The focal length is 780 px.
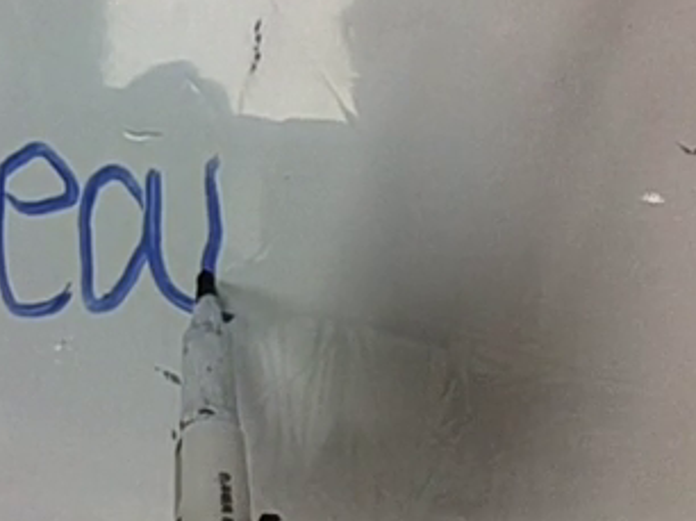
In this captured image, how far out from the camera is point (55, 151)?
0.13 m

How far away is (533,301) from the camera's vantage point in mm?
144

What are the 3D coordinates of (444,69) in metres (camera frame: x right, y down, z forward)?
(0.016, -0.031, 0.127)

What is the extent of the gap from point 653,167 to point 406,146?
0.04 m

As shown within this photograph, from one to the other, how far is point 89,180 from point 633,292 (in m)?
0.10

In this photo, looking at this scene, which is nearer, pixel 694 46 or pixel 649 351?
pixel 694 46

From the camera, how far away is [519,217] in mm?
137

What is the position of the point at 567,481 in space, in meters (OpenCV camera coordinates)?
(0.047, 0.046, 0.158)

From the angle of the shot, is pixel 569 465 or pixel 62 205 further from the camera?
pixel 569 465

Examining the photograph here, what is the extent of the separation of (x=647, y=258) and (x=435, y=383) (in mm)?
46

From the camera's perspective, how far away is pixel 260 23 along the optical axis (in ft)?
0.40

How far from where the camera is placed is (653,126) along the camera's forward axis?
12.9 centimetres

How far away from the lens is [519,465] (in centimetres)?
15.7

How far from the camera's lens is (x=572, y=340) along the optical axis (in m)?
0.15

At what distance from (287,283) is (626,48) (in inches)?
2.84

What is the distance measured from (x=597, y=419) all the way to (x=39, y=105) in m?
0.12

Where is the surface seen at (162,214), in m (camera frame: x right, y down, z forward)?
(-0.033, -0.008, 0.136)

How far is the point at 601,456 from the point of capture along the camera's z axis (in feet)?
0.51

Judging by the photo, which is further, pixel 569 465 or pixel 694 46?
pixel 569 465

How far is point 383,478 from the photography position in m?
0.16
